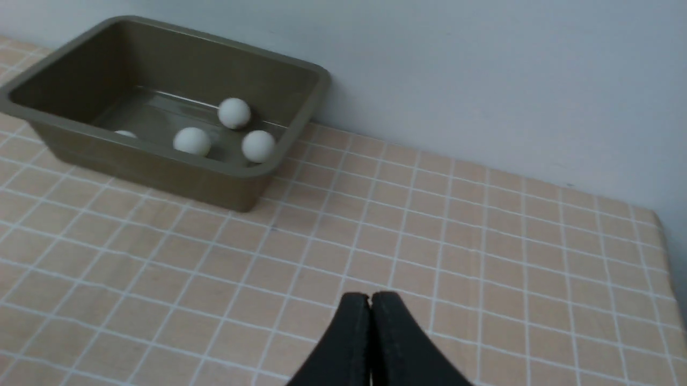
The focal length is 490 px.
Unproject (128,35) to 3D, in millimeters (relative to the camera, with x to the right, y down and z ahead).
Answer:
(-293, -216, 634)

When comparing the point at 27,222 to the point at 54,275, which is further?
the point at 27,222

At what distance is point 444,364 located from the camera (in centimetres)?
8.2

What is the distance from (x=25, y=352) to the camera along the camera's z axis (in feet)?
1.317

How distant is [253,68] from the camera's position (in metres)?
0.620

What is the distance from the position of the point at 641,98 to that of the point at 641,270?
196 mm

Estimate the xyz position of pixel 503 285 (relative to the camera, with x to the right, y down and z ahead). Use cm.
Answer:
(15.9, 9.0, 52.0)

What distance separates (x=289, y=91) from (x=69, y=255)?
1.028ft

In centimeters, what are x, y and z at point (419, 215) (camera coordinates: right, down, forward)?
(7.7, 1.7, 57.5)

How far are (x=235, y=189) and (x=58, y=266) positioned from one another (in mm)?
178

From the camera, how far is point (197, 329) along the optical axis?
1.432ft

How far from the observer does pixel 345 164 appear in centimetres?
62.1

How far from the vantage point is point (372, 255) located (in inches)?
20.59

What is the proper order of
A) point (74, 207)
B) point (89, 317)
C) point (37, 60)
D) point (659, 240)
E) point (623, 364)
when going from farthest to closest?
1. point (37, 60)
2. point (659, 240)
3. point (74, 207)
4. point (623, 364)
5. point (89, 317)

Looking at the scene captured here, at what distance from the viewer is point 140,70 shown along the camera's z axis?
2.171 feet

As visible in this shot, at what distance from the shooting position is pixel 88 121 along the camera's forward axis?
607mm

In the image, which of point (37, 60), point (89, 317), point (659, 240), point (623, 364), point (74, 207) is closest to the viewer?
point (89, 317)

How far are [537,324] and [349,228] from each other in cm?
21.9

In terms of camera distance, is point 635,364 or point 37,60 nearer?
point 635,364

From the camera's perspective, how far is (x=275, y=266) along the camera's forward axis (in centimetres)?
49.6

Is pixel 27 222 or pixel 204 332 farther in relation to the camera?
pixel 27 222

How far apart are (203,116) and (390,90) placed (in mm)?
250

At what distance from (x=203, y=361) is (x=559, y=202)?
1.519ft
